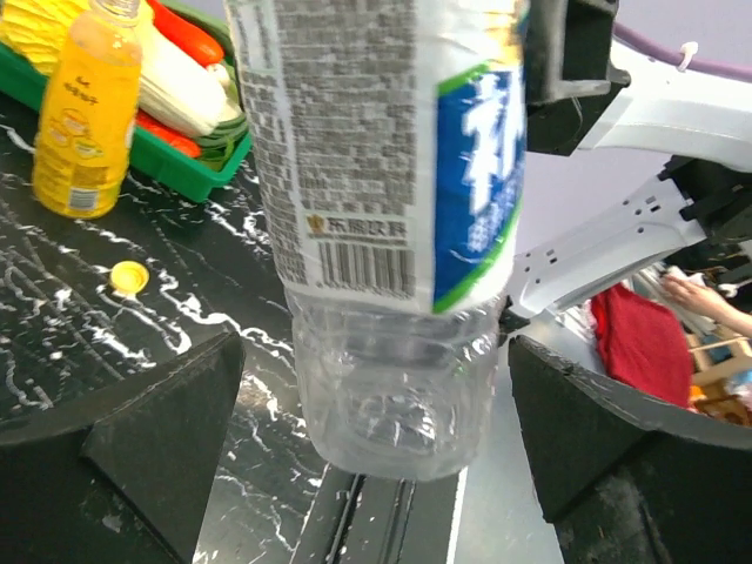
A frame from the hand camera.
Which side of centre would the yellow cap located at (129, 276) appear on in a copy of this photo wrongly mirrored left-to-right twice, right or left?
left
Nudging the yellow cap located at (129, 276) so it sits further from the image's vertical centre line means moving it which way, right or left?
left
